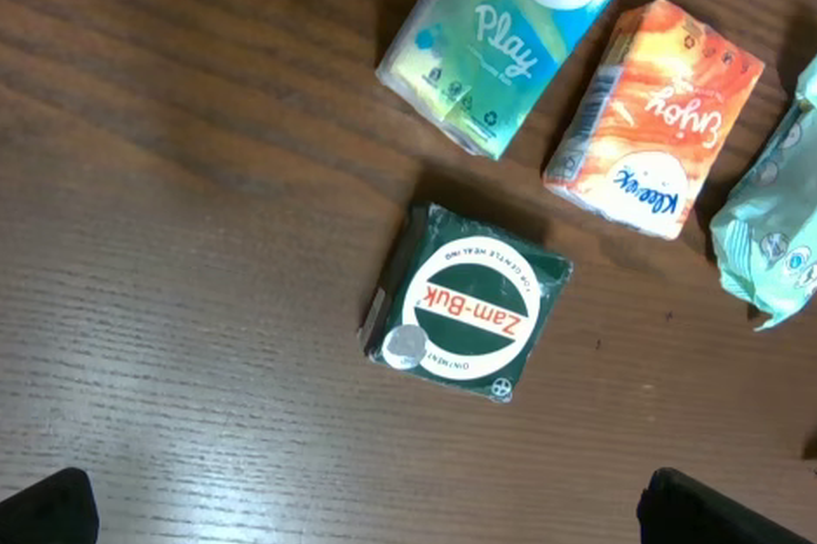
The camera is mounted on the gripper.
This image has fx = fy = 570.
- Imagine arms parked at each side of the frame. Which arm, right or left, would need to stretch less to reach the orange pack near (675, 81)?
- right
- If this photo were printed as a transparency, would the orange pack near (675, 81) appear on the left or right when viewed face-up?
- right
